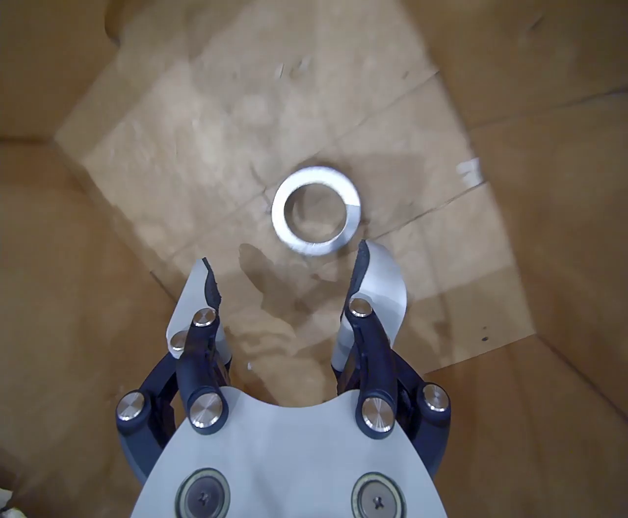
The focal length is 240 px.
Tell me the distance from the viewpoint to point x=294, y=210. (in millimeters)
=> Approximately 387 mm.
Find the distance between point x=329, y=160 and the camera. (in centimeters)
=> Approximately 35.9 cm.
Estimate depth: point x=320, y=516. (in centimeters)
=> Approximately 5.9 cm.
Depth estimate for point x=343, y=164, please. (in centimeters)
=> Approximately 35.7 cm.
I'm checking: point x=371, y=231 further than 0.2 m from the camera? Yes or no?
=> Yes.
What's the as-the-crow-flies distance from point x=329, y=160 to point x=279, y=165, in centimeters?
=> Approximately 7.9 cm.
